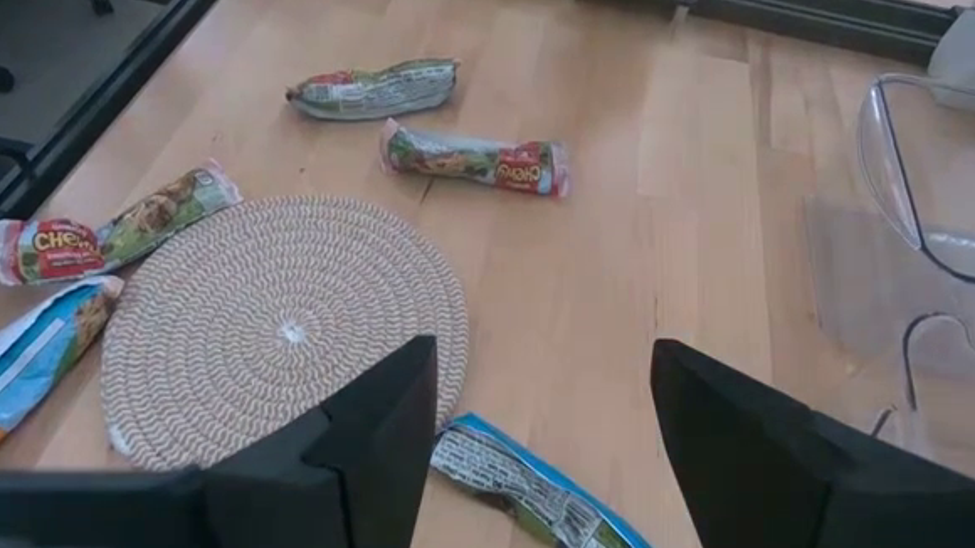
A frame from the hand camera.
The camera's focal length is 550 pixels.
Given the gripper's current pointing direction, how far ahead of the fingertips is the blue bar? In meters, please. 0.113 meters
